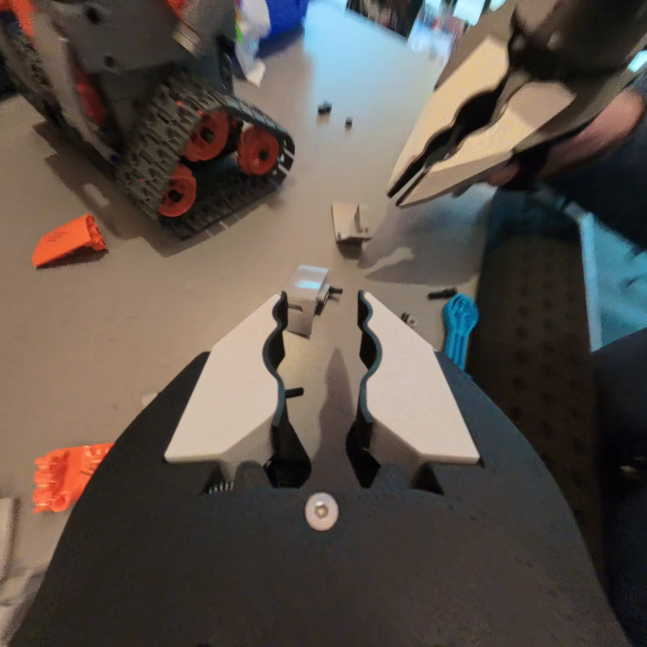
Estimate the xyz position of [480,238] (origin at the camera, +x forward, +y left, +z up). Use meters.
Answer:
(0.274, -0.159, 0.086)

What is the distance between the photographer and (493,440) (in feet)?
0.214

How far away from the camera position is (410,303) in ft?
0.733

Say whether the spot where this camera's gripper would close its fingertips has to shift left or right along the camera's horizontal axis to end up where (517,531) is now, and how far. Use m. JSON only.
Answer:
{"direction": "right", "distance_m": 0.036}

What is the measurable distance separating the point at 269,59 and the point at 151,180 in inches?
10.84

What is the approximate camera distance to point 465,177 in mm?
163

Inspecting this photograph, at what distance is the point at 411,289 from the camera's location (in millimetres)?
229

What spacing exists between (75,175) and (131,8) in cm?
12.9

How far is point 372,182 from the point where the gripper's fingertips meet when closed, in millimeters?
181

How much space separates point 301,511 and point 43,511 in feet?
0.532

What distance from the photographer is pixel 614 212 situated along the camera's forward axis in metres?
0.244

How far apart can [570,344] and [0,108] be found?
48.2cm

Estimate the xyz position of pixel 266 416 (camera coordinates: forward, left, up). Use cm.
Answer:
(7.1, 1.5, -2.4)

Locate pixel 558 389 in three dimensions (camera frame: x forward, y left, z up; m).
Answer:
(0.196, -0.170, -0.047)

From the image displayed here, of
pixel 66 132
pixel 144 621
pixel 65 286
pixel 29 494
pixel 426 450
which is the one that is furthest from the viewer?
pixel 66 132

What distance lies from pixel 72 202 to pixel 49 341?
0.343 ft

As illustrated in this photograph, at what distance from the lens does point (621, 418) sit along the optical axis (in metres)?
0.180

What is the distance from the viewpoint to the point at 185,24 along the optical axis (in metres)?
0.133

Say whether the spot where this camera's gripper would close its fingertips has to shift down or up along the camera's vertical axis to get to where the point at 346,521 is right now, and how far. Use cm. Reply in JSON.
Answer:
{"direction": "down", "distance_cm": 5.1}

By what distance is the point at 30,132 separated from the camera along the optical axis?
0.207 m

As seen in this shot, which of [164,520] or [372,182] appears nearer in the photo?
[164,520]

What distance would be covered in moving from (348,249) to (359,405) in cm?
17.8

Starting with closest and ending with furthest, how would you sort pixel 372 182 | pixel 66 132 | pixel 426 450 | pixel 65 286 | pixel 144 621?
pixel 144 621 < pixel 426 450 < pixel 65 286 < pixel 66 132 < pixel 372 182

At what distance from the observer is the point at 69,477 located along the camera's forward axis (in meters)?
0.133

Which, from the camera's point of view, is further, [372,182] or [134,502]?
[372,182]

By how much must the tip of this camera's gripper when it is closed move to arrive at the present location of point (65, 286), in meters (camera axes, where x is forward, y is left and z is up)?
(0.019, 0.162, 0.007)
